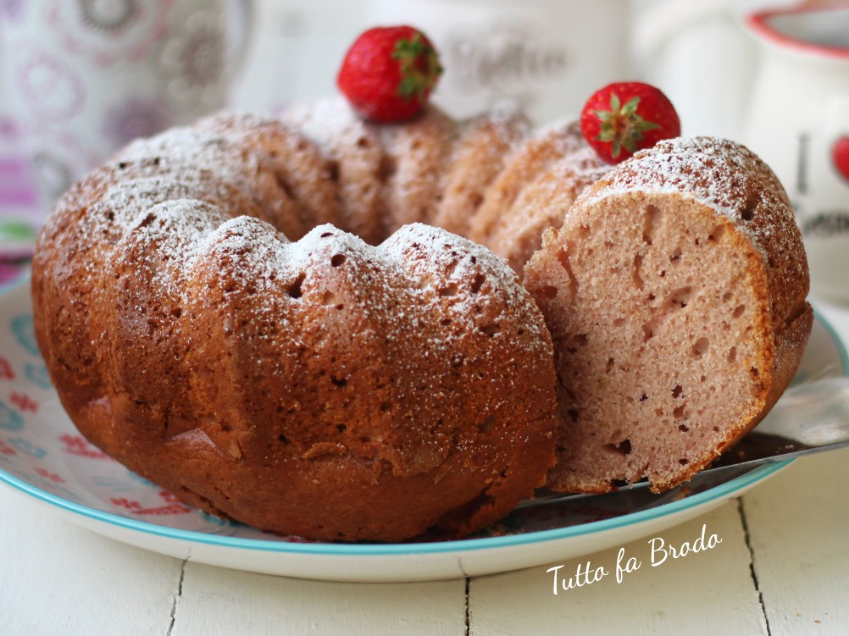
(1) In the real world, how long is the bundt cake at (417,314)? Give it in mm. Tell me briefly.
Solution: It's 210 millimetres long.
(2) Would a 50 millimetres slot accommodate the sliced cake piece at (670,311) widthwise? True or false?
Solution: false
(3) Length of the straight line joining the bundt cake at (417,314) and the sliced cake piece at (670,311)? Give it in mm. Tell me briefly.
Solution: I get 70 millimetres.
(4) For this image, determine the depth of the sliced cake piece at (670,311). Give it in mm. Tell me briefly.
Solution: The camera is 486 millimetres from the sliced cake piece at (670,311).
